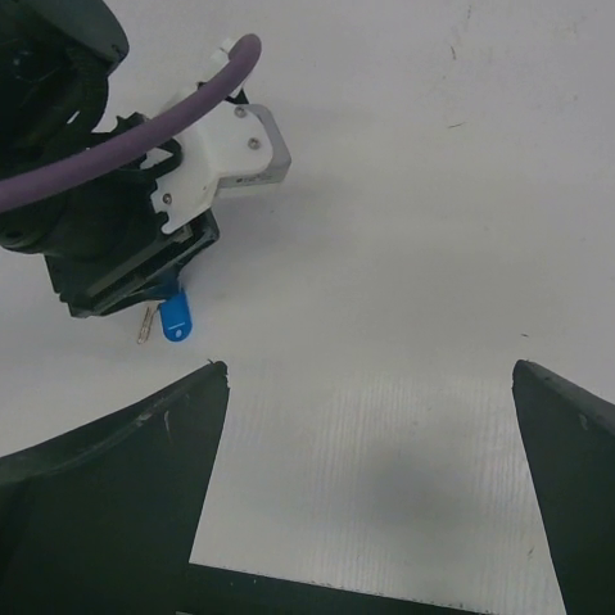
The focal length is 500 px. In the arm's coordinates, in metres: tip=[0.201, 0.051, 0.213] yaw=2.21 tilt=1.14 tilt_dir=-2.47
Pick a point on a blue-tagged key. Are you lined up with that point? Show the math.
Blue-tagged key: at (176, 322)
Spot straight below the gripper: (399, 412)
Offset right in the image ≈ -0.162 m
Offset up in the image ≈ 0.066 m
Image right, in the arm's axes = (cos(yaw), sin(yaw)) = (cos(2.21), sin(2.21)) = (-0.597, 0.803)
Image up, in the arm's axes = (-sin(yaw), cos(yaw)) = (-0.803, -0.597)
Move = offset right · image right + offset up · image up = -0.162 · (-0.597, 0.803) + 0.066 · (-0.803, -0.597) = (0.044, -0.169) m
Target = tip + move = (0.201, 0.051) + (0.044, -0.169) = (0.245, -0.118) m
Length of the move = √(0.044² + (-0.169)²) = 0.175 m
Lined up (within 0.02 m)? 0.175 ≥ 0.02, so no
